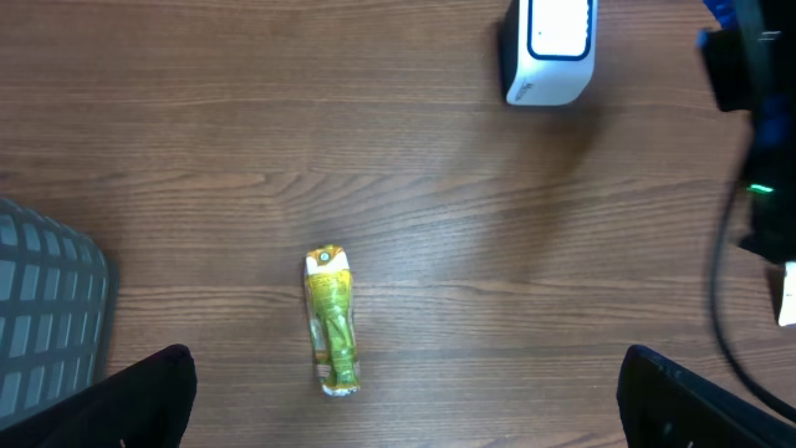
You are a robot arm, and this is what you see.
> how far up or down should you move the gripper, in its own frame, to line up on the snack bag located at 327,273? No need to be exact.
134 mm down
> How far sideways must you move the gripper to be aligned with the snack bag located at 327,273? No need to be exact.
67 mm to the left
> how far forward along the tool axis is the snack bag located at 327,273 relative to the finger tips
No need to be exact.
249 mm
